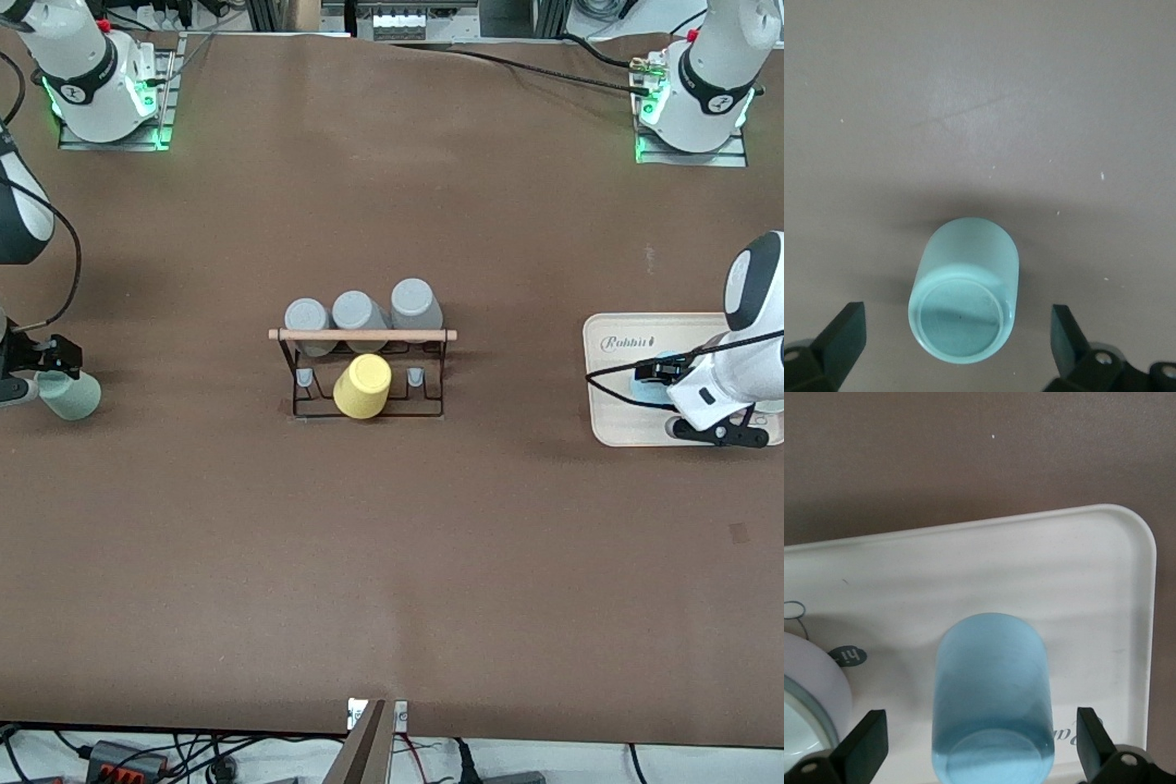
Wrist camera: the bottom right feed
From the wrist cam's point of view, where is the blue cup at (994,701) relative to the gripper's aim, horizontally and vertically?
Right 0.6 cm, up 1.8 cm.
